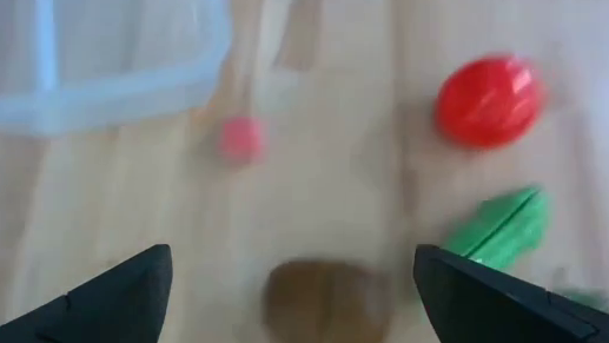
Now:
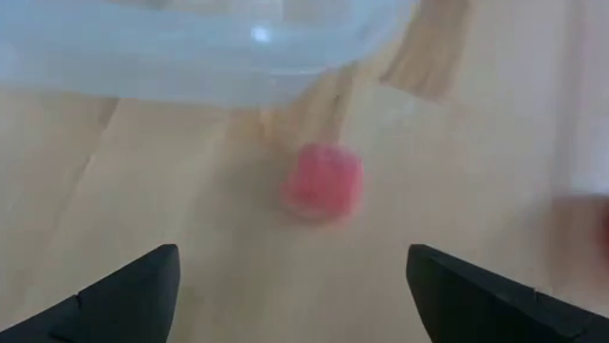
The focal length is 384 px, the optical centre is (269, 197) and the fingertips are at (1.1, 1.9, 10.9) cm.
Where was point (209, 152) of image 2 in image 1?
[177, 139]
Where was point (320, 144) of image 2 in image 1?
[241, 115]
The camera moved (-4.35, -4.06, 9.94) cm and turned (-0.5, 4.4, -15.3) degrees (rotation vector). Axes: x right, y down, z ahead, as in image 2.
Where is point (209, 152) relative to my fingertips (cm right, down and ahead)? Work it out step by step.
Same point in image 1: (177, 139)
Lens distortion: small
Corrected for the turn = (177, 139) rotated by (0.5, -4.4, 15.3) degrees = (165, 108)
Parallax in x = 165 - 209 = -44 px
Pixels from centre = 165 - 269 = -104 px
Depth = (focal length * move right - pixels from centre * move ahead) / parallax = (384 * (-4.35) - (-104) * 9.94) / (-44) = (-1670.4 - (-1033.76)) / (-44) = -636.64 / (-44) = 14.5 cm
Right of the camera = (x - centre x) * depth / focal length = (209 - 269) * 14.5 / 384 = -2.3 cm
Down from the camera = (y - centre y) * depth / focal length = (152 - 197) * 14.5 / 384 = -1.7 cm
From the fingertips = (right, down, depth) - fingertips = (-2.3, -1.7, 14.5) - (1.1, 1.9, 10.9) = (-3.4, -3.6, 3.6) cm
If I closed now, would that point be between the fingertips? no
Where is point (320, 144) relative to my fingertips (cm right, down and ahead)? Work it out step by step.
Same point in image 1: (241, 115)
Lens distortion: small
Corrected for the turn = (241, 115) rotated by (0.5, -4.4, 15.3) degrees = (235, 103)
Parallax in x = 235 - 320 = -85 px
Pixels from centre = 235 - 269 = -34 px
Depth = (focal length * move right - pixels from centre * move ahead) / parallax = (384 * (-4.35) - (-34) * 9.94) / (-85) = (-1670.4 - (-337.96)) / (-85) = -1332.44 / (-85) = 15.7 cm
Right of the camera = (x - centre x) * depth / focal length = (320 - 269) * 15.7 / 384 = 2.1 cm
Down from the camera = (y - centre y) * depth / focal length = (144 - 197) * 15.7 / 384 = -2.2 cm
From the fingertips = (right, down, depth) - fingertips = (2.1, -2.2, 15.7) - (1.1, 1.9, 10.9) = (1.0, -4.1, 4.8) cm
If I closed now, would that point be between the fingertips? no
